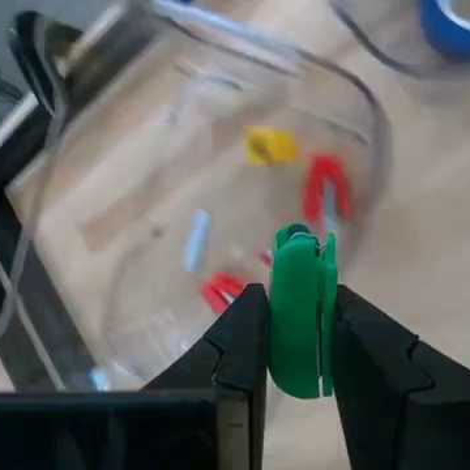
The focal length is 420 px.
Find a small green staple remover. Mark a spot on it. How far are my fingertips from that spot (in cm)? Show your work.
Where the fingertips would meet: pixel (295, 313), depth ≈ 11.0 cm
Small green staple remover: pixel (297, 320), depth ≈ 9.3 cm
Forward = object depth − fingertip depth = 9.3 − 11.0 = -1.7 cm
Right of the fingertips ≈ -0.1 cm
Down from the fingertips ≈ -0.1 cm
Total distance = √(forward² + right² + down²) = √((-1.7)² + (-0.1)² + (-0.1)²) = 1.7 cm
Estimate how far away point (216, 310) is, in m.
0.282
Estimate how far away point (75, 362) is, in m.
0.346
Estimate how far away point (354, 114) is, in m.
0.246
